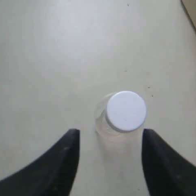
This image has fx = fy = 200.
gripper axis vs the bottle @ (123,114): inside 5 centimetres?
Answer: yes
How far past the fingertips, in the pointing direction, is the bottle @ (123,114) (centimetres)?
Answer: ~6.6 centimetres
